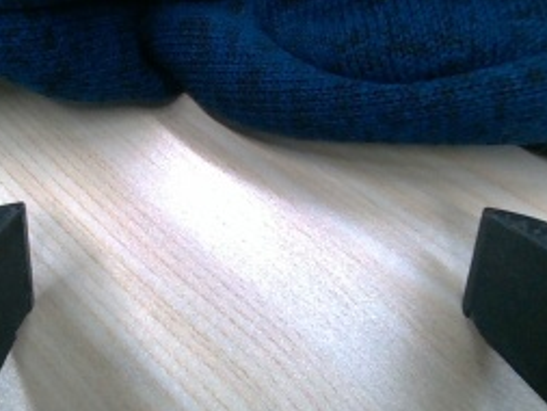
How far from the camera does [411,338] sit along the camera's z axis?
103 mm

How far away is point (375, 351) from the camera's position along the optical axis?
10.1cm

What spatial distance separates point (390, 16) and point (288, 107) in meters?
0.027

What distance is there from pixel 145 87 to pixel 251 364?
7.0 centimetres

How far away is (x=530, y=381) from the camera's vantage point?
3.16 inches

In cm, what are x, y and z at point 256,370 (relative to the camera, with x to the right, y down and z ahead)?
(-0.4, 3.3, 9.6)

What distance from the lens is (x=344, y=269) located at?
4.24 inches

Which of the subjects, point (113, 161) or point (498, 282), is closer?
point (498, 282)

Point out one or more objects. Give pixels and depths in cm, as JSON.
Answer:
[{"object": "cloth", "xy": [392, 16], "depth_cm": 9.7}]

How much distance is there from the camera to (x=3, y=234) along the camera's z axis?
66 millimetres

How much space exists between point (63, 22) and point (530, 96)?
98mm

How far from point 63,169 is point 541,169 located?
11.7 cm

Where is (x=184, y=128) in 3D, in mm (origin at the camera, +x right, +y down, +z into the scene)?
(-23, -20, 117)

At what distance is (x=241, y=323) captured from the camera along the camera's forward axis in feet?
0.326

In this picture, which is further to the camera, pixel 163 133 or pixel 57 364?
pixel 163 133

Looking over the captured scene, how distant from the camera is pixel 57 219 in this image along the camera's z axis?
0.336ft

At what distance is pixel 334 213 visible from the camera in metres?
0.113
